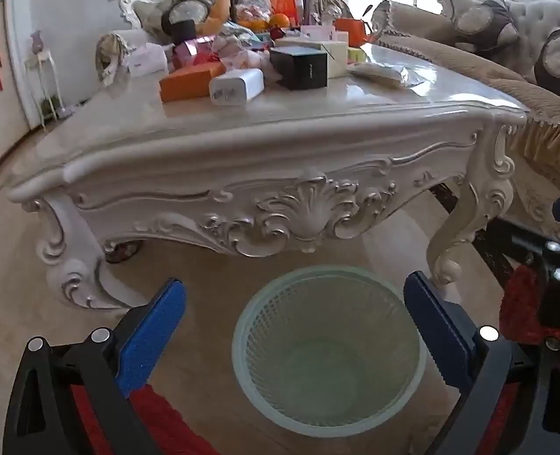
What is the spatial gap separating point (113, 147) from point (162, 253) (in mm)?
588

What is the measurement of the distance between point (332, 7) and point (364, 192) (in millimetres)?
1573

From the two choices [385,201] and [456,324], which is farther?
[385,201]

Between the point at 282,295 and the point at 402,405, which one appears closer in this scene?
the point at 402,405

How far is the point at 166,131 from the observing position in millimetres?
217

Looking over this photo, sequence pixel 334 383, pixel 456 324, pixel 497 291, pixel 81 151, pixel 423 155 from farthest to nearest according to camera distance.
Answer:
1. pixel 497 291
2. pixel 334 383
3. pixel 423 155
4. pixel 81 151
5. pixel 456 324

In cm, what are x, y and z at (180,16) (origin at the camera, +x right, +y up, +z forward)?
(-76.6, 151.7, 141.6)

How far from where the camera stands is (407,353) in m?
0.32

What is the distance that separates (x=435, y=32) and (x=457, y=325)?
1.85m

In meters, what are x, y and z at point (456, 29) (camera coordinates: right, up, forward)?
(1.039, 1.150, 0.997)

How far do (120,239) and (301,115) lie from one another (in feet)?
0.94

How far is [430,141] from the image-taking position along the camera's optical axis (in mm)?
304

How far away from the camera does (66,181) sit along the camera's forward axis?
0.21 m

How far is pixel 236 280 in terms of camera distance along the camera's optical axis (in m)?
0.67

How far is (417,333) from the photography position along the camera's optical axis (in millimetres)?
307

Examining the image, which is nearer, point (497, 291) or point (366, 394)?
point (366, 394)

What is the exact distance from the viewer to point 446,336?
74 mm

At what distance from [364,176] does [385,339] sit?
0.888ft

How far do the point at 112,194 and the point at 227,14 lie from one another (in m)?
0.88

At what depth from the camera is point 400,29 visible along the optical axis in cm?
113.9

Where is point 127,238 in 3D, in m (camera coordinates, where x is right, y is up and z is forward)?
(-0.209, -0.018, 0.325)

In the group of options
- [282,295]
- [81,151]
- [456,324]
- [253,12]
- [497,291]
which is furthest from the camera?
[253,12]

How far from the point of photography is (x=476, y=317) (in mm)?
510
